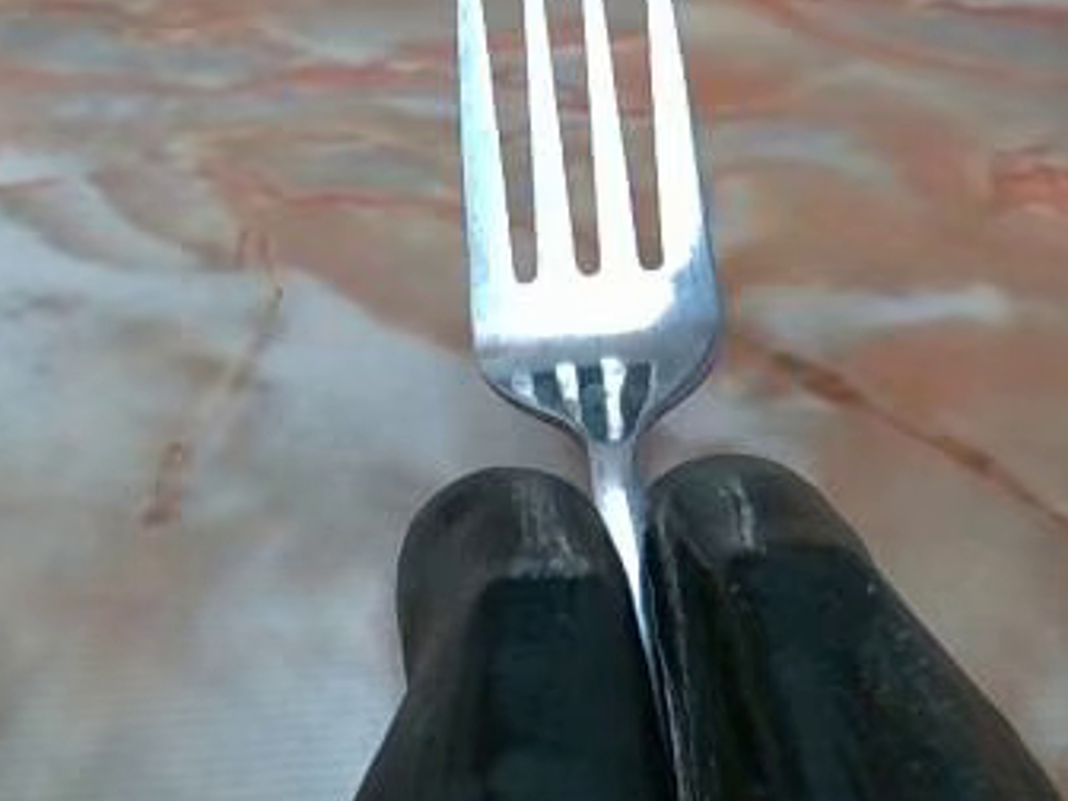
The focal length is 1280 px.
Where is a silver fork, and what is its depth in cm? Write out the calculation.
Location: (602, 348)
Edges: (470, 311), (717, 284)
Size in pixels = √((717 − 470)² + (311 − 284)²) = 248 px
True size ≈ 2.6 cm
Depth = focal length × true size / size in pixels = 1280 × 2.6 / 248 = 13.4 cm
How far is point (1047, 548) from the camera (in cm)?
14.7
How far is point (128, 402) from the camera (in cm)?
15.7
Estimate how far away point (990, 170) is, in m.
0.200
